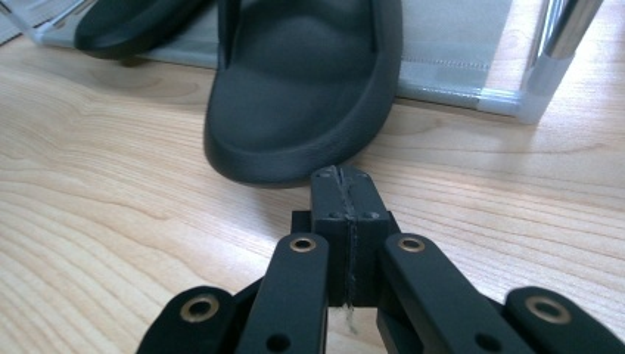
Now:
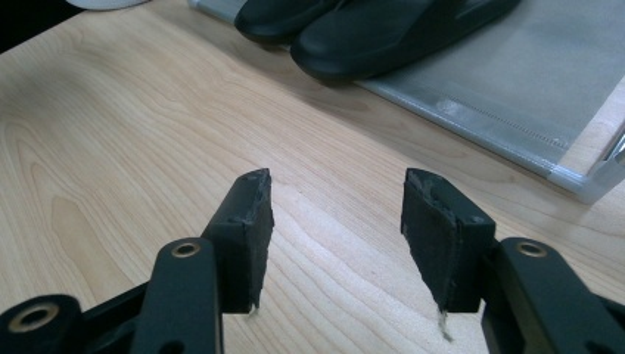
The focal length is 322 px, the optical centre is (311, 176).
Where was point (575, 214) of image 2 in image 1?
[523, 140]
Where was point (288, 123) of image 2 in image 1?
[162, 141]
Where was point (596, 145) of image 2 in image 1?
[518, 54]
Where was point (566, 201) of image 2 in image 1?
[508, 128]
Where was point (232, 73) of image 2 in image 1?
[90, 103]
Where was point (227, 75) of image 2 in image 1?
[85, 108]
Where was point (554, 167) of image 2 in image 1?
[481, 91]
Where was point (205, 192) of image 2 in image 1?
[64, 263]
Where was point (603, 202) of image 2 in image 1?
[549, 116]
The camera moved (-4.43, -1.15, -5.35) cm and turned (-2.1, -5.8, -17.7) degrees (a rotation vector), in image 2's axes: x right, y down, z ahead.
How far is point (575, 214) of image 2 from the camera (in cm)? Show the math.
Match in image 1: (523, 140)
Lens distortion: small
With the camera's turn undone = (523, 140) rotated by (2.1, 5.8, 17.7) degrees = (576, 202)
Disparity in y = 202 − 214 = -12 px
Pixels from centre = 202 − 176 = 26 px
Depth = (focal length × move down − pixels from centre × move ahead) ÷ disparity = (322 × (-1.15) − 26 × (-5.35)) ÷ (-12) = (-370.3 − (-139.1)) ÷ (-12) = -231.2 ÷ (-12) = 19.3 cm
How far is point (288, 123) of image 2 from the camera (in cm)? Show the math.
Match in image 1: (162, 141)
Lens distortion: small
With the camera's turn undone = (162, 141) rotated by (2.1, 5.8, 17.7) degrees = (217, 93)
Disparity in x = 217 − 288 = -71 px
Pixels from centre = 217 − 311 = -94 px
Depth = (focal length × move right − pixels from centre × move ahead) ÷ disparity = (322 × (-4.43) − (-94) × (-5.35)) ÷ (-71) = (-1426.46 − 502.9) ÷ (-71) = -1929.36 ÷ (-71) = 27.2 cm
